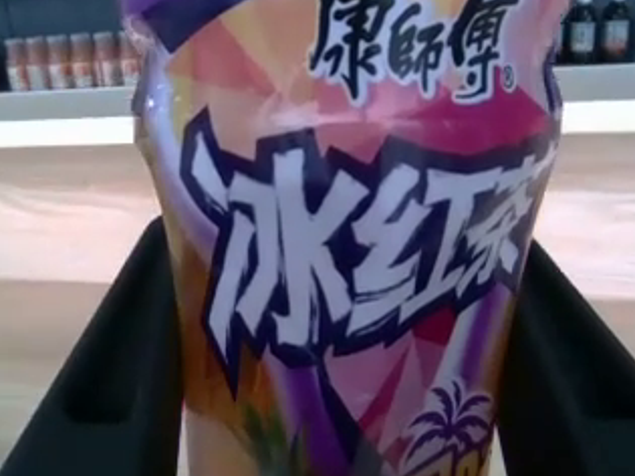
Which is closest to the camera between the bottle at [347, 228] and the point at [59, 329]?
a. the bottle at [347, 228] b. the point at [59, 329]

a

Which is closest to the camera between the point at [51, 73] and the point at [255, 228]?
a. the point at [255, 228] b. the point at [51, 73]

a

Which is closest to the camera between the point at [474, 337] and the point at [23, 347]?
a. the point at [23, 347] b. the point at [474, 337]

b

